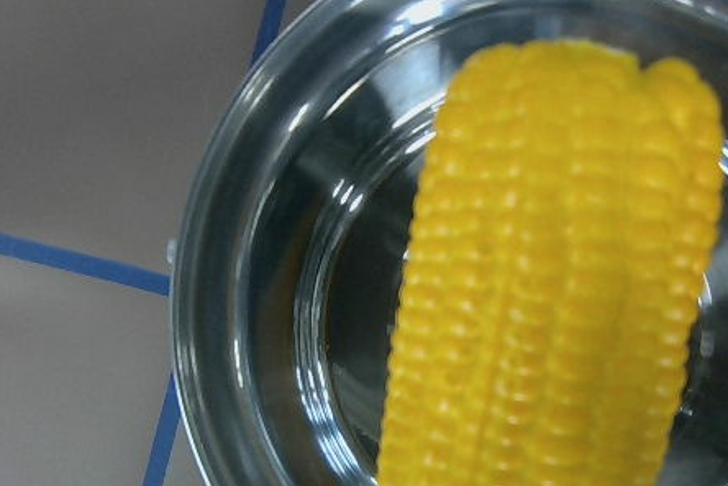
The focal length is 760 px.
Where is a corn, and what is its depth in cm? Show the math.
Position in the image: (571, 201)
Opposite edges: (389, 361), (672, 417)
Size in pixels = sqrt((672 - 389)^2 + (417 - 361)^2) = 288 px
True size: about 4.7 cm
Distance from the camera = focal length * true size / size in pixels = 760 * 4.7 / 288 = 12.4 cm
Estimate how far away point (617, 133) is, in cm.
11.4
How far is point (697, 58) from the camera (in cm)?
25.5
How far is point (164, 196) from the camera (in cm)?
37.5
